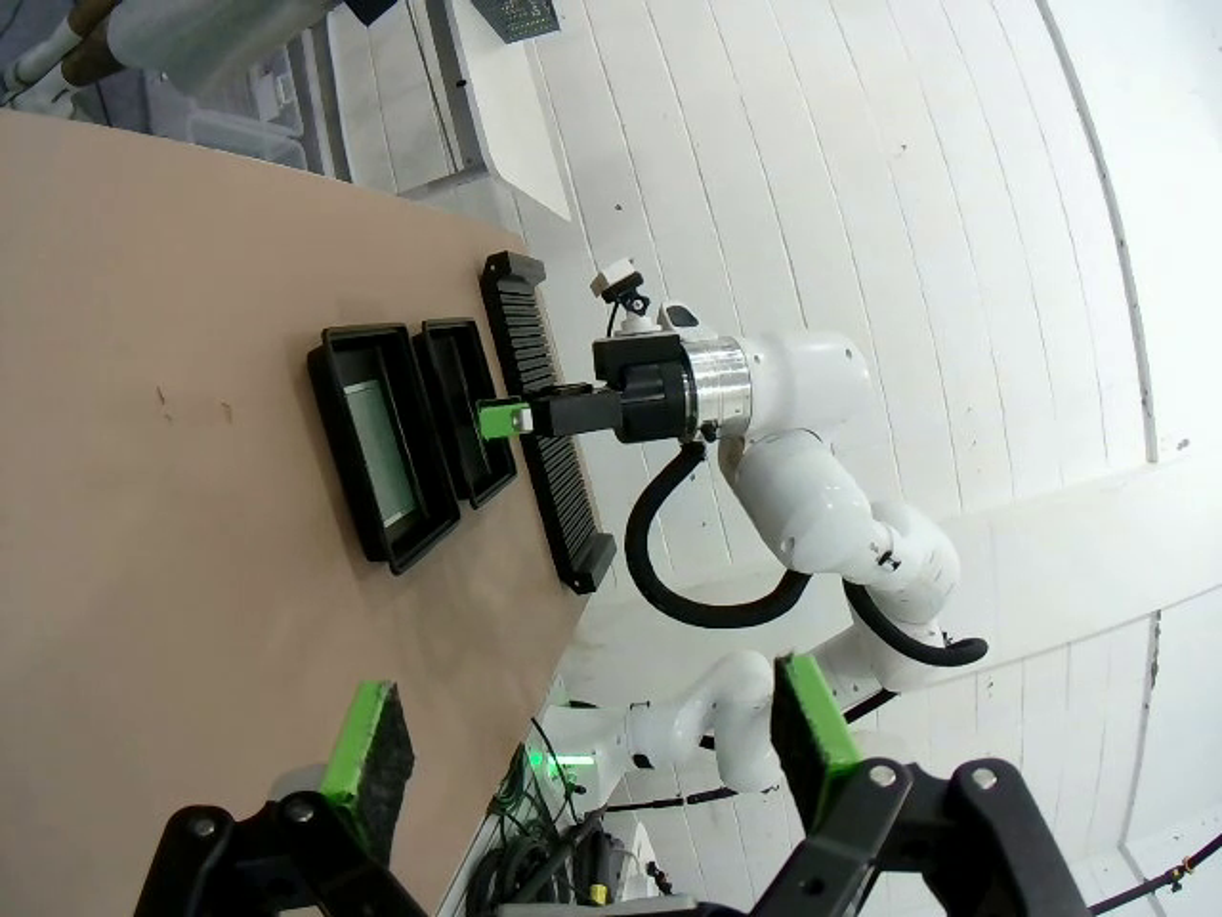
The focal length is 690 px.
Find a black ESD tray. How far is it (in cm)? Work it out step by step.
Pixel: (363, 367)
Opposite edges: (350, 328), (420, 556)
Size in pixels = sqrt((420 - 350)^2 + (556 - 328)^2) = 239 px
Actual size ≈ 18.8 cm
Depth = focal length * actual size / size in pixels = 690 * 18.8 / 239 = 54.3 cm
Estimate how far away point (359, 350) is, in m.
0.547
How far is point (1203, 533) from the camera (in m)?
1.788
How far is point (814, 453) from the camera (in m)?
0.545
